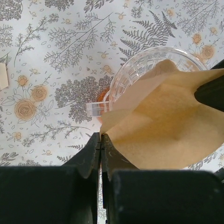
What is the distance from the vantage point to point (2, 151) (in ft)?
1.09

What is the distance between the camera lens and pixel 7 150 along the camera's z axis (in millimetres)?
334

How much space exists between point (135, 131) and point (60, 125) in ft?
0.78

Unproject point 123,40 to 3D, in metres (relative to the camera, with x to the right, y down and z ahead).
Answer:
(0.024, -0.146, 0.374)

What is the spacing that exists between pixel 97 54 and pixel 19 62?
0.15 m

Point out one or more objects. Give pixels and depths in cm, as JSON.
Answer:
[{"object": "coffee filter", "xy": [172, 126], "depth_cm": 14.9}]

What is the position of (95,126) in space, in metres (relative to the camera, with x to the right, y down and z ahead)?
(-0.035, 0.030, 0.366)

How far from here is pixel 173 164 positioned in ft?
0.47

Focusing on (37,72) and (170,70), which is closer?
(170,70)

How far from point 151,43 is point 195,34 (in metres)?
0.10

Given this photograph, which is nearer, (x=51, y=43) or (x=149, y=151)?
(x=149, y=151)

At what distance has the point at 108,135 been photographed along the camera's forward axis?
14.2 centimetres

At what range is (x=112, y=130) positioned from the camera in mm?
143

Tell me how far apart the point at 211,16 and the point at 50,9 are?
0.34 m

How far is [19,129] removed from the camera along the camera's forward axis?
13.30 inches

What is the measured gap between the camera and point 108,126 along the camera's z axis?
13.7cm

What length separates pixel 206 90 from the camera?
0.14 metres

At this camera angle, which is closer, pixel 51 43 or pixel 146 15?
pixel 51 43
